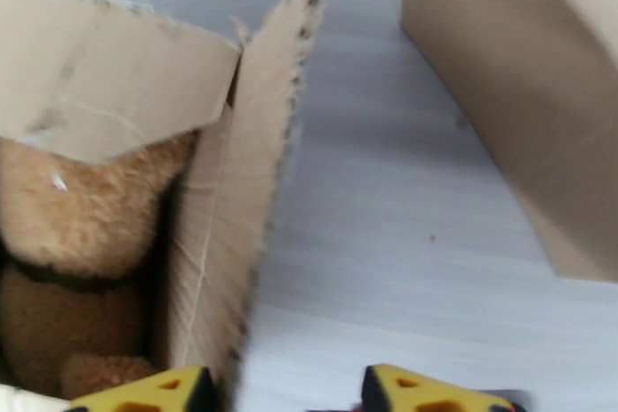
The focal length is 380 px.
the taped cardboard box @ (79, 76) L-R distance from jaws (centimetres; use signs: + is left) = 8
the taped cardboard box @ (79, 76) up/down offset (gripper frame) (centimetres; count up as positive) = 7
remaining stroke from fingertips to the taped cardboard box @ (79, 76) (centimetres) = 7
